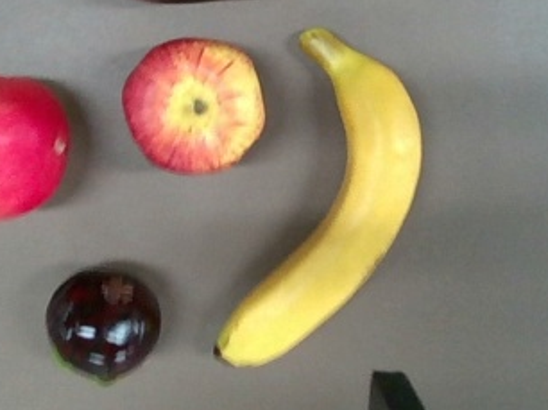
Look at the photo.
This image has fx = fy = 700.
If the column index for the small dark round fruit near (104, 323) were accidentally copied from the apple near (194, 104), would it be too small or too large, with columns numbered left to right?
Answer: too large
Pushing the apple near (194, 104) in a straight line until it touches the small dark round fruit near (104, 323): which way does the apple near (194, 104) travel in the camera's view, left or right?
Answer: left
